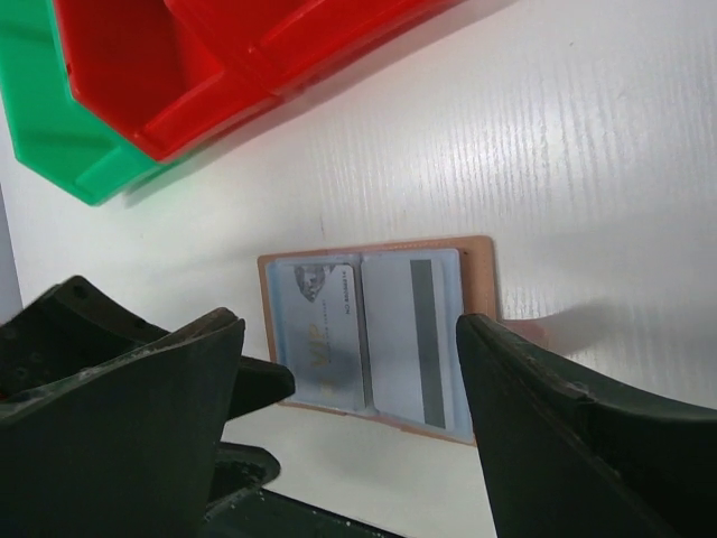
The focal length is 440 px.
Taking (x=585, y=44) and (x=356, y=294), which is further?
(x=356, y=294)

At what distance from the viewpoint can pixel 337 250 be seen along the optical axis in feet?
0.854

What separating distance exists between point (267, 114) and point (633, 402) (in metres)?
0.265

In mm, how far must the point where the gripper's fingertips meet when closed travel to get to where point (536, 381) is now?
74

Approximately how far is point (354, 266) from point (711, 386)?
0.164 metres

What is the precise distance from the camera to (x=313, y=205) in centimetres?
26.8

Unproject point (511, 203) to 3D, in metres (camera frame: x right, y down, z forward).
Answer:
(0.071, -0.029, 0.200)

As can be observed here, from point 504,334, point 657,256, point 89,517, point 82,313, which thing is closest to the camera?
point 89,517

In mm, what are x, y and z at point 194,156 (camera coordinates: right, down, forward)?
(-124, -85, 332)

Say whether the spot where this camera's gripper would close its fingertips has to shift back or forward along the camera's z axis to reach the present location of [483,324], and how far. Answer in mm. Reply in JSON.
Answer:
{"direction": "back", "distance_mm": 24}

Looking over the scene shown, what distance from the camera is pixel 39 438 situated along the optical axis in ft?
0.176

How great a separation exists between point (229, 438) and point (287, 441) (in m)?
0.067

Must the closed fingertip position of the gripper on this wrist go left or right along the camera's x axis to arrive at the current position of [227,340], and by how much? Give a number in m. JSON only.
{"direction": "left", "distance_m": 0.036}

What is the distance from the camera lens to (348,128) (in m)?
0.247

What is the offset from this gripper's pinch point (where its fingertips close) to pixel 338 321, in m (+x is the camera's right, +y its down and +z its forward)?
(-0.008, 0.012, 0.103)

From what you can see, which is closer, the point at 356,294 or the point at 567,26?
the point at 567,26

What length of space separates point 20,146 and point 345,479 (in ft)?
1.147

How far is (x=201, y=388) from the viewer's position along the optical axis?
0.109 meters

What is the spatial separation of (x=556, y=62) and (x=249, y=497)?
353mm

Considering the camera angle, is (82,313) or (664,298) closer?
(664,298)

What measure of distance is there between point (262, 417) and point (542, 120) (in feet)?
0.869

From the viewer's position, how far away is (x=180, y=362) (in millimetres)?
97

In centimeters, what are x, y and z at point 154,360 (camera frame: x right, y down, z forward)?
(-4.4, 2.0, 9.4)

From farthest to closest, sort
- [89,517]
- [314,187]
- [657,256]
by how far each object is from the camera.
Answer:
[314,187] > [657,256] > [89,517]

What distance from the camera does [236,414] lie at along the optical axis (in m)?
0.213

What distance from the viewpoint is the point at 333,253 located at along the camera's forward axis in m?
0.262

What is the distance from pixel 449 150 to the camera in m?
0.214
